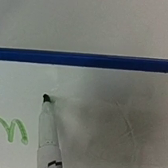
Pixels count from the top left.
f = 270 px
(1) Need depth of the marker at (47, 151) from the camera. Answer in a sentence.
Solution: The marker at (47, 151) sits 4.3in from the camera.
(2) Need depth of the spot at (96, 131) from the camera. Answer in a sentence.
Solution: The spot at (96, 131) sits 5.6in from the camera.
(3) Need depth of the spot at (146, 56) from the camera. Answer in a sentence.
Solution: The spot at (146, 56) sits 15.1in from the camera.
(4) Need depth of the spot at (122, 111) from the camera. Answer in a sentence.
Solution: The spot at (122, 111) sits 5.4in from the camera.
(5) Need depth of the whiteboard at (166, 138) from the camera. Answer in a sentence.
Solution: The whiteboard at (166, 138) sits 5.6in from the camera.
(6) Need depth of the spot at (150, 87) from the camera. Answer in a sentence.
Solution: The spot at (150, 87) sits 5.1in from the camera.
